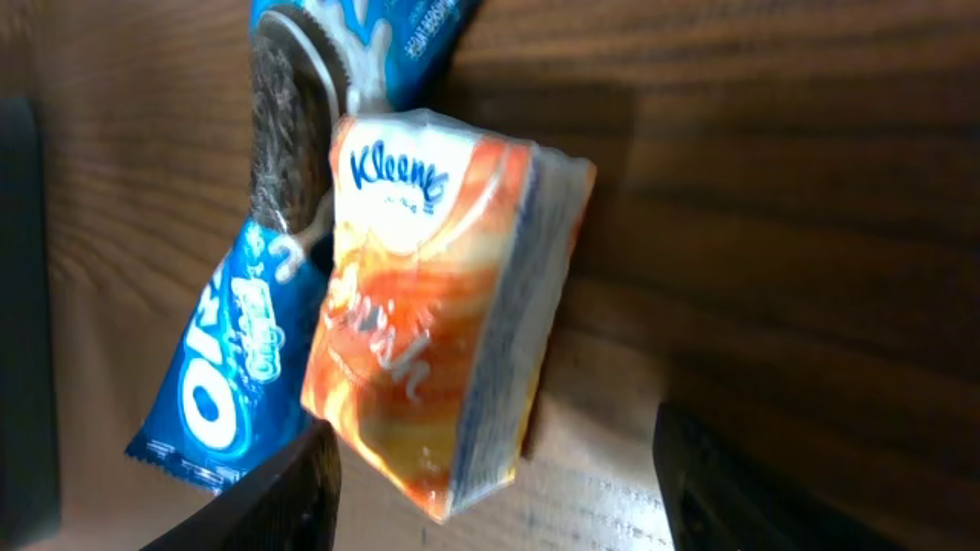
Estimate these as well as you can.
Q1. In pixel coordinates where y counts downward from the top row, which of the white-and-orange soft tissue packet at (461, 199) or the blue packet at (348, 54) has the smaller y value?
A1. the blue packet

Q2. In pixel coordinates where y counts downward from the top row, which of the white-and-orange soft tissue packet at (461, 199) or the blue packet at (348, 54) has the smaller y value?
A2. the blue packet

